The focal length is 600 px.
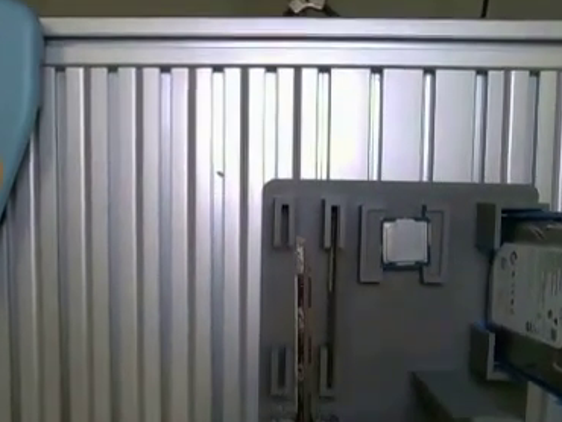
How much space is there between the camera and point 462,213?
1.492 ft

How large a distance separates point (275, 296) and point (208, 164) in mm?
112

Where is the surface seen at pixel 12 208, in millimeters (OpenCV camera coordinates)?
(-207, -2, 456)

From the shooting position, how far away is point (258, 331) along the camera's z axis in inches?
18.03

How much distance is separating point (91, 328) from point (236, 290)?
0.117m

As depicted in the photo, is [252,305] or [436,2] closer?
[252,305]

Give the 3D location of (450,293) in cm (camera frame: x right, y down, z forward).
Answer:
(12.8, 6.3, 45.4)

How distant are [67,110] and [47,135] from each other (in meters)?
0.025

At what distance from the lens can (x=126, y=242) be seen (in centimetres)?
45.6

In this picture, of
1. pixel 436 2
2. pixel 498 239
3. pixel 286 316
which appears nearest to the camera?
pixel 498 239

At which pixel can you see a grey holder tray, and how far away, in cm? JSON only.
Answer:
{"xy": [380, 336], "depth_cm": 45.2}

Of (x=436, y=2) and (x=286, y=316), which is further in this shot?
(x=436, y=2)

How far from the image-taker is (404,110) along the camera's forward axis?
1.518 feet

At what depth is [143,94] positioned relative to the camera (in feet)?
1.507

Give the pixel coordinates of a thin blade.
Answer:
[303, 349]

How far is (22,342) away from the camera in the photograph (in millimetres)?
453

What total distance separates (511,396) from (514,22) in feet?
0.931

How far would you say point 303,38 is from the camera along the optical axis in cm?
46.3

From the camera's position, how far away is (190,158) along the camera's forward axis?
0.461 m
